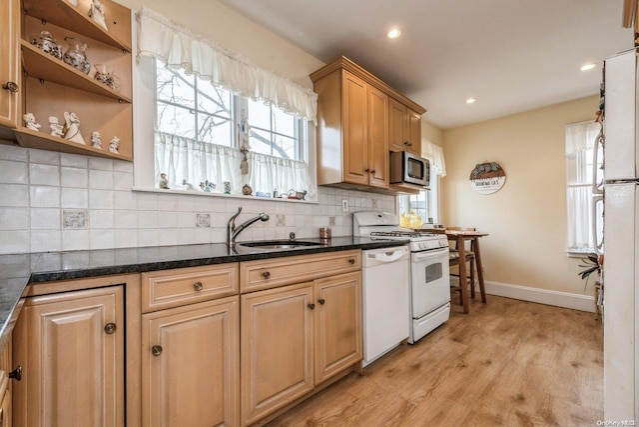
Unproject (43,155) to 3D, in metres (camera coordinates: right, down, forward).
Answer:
(-1.25, -0.26, 1.23)

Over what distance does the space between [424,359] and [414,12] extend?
2529mm

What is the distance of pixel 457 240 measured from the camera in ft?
10.4

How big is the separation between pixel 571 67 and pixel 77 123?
3967 mm

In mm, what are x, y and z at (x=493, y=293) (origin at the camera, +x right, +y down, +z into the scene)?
(2488, 1141, 3877)

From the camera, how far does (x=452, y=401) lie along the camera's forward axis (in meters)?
1.59

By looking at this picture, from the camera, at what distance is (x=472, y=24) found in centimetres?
204

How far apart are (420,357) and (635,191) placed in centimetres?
164

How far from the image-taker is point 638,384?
3.46ft

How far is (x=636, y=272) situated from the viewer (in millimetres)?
1063

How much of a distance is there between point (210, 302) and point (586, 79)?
4.11m

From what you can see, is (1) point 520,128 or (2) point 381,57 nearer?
(2) point 381,57

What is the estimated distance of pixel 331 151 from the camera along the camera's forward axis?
2.29 metres

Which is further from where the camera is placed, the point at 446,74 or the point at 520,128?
the point at 520,128

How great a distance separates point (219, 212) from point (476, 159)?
3896 mm

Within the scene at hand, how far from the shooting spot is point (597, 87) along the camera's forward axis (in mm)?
3023

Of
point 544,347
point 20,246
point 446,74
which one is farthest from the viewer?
point 446,74

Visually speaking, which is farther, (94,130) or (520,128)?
(520,128)

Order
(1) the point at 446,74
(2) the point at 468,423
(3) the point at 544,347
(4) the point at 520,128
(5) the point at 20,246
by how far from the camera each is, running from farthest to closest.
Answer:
(4) the point at 520,128, (1) the point at 446,74, (3) the point at 544,347, (2) the point at 468,423, (5) the point at 20,246

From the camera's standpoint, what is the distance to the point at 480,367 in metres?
1.95

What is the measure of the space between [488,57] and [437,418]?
9.40ft

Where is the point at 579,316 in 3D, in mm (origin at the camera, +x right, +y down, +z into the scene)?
(2860, 1131, 2984)

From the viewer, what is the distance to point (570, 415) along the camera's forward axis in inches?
57.9
